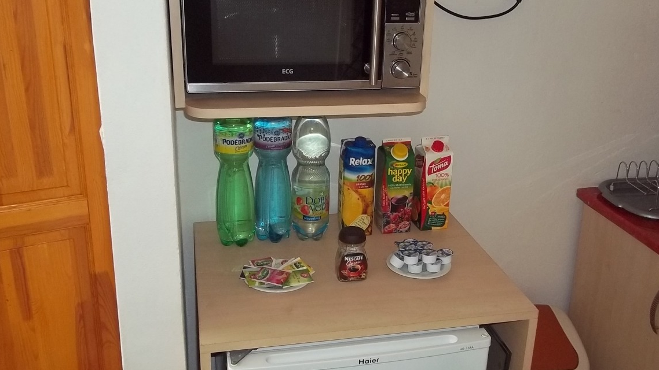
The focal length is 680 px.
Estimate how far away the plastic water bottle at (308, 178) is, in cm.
159.6
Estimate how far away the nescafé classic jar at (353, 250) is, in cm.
145.6
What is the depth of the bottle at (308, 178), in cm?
159.6
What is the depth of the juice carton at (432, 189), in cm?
169.6
